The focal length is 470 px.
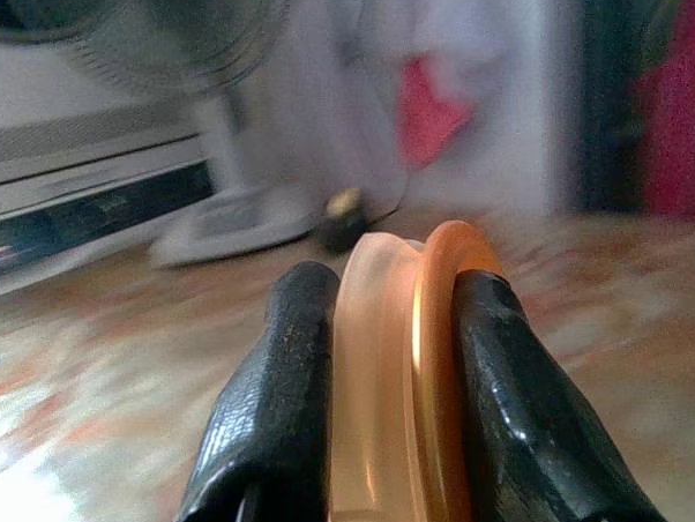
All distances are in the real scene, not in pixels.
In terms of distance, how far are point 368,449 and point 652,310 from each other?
0.363 meters

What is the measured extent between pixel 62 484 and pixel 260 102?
0.786 meters

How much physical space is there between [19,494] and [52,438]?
57 millimetres

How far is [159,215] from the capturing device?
0.990 metres

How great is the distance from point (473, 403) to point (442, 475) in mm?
12

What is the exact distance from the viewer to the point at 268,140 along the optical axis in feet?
3.232

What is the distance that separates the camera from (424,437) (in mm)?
71

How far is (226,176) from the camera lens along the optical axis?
79.2 cm

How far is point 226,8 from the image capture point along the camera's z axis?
2.101ft

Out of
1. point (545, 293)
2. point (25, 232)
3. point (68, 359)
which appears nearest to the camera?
point (545, 293)

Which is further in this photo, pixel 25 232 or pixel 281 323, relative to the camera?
pixel 25 232

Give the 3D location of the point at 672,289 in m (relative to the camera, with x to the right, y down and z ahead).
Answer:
(0.267, 0.023, 0.379)

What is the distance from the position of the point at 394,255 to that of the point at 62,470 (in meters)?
0.352

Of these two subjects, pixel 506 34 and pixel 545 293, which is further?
pixel 506 34

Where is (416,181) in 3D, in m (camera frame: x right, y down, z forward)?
(0.126, -0.146, 0.869)

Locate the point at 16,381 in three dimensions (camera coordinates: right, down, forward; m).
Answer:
(-0.335, 0.122, 0.480)

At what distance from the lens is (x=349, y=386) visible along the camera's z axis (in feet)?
0.269

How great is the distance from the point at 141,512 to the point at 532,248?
1.422 ft

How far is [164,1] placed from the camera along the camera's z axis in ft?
2.083

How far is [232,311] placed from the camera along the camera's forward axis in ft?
1.719

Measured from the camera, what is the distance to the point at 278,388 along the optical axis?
61 millimetres

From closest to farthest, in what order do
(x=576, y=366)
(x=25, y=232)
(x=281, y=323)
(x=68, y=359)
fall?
(x=281, y=323) < (x=576, y=366) < (x=68, y=359) < (x=25, y=232)

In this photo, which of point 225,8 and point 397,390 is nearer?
point 397,390
